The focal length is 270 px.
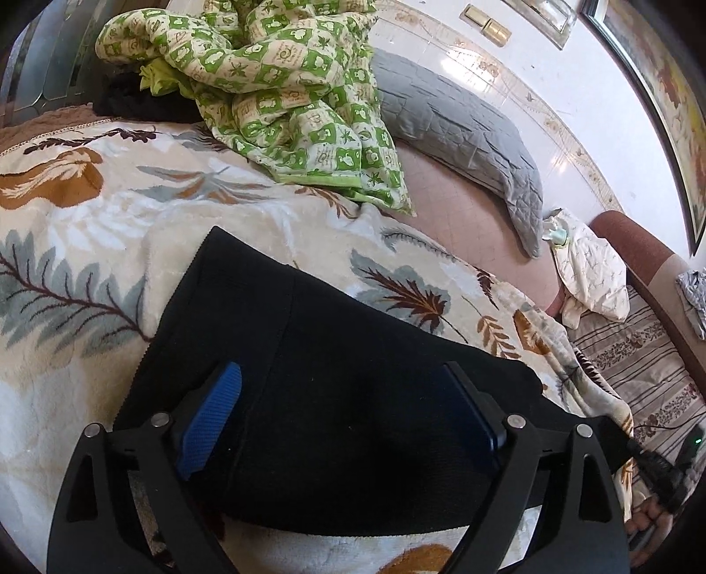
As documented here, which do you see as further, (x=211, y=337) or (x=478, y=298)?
(x=478, y=298)

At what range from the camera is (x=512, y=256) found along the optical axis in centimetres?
57.9

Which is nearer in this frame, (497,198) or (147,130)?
(147,130)

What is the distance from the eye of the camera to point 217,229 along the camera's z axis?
14.5 cm

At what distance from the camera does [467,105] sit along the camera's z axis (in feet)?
1.50

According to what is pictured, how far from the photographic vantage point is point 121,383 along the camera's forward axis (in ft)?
0.27

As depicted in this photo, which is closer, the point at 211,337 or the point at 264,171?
the point at 211,337

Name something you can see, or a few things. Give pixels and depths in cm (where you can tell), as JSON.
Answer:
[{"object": "green checked quilt", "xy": [283, 88], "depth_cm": 30.7}, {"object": "leaf-patterned blanket", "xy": [88, 265]}]

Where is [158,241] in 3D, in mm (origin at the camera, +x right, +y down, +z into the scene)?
(-102, -27, 128)

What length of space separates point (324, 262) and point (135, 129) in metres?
0.37

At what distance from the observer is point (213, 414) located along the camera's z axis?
3.07 inches

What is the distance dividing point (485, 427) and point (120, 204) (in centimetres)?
25.6

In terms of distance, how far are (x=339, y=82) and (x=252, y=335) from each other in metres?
0.43

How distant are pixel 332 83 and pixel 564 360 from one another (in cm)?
63.7

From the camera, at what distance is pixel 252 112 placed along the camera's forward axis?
0.33 metres

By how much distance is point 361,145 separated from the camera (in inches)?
15.42

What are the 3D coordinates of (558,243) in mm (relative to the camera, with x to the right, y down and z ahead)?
(627, -132, 585)

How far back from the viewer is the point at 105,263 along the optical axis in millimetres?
114
